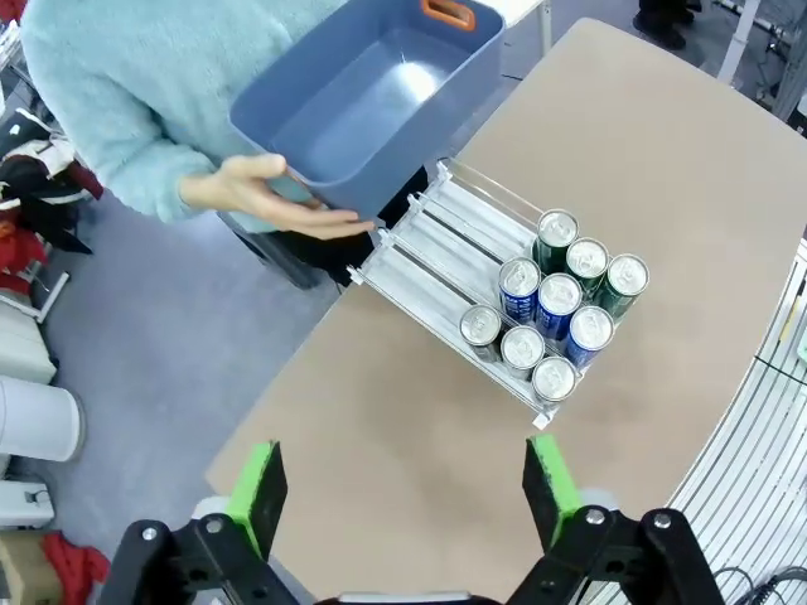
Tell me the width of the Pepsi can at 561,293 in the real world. 1.7 in
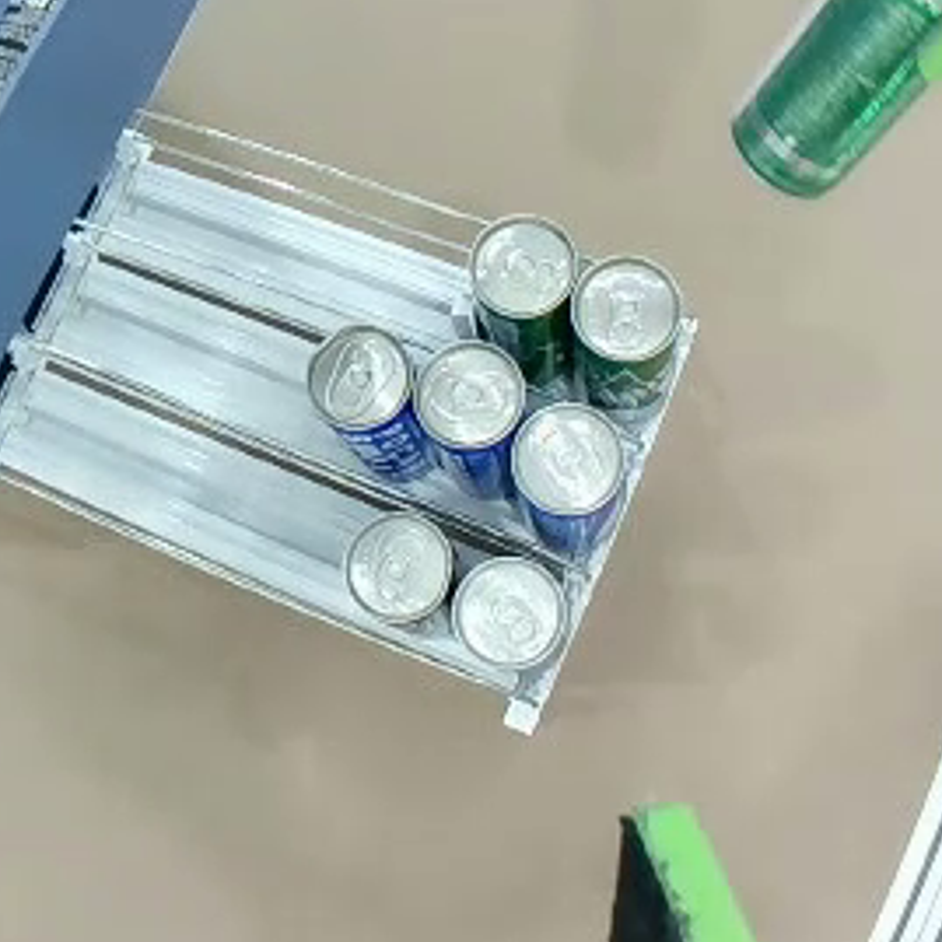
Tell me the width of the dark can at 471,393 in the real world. 1.8 in
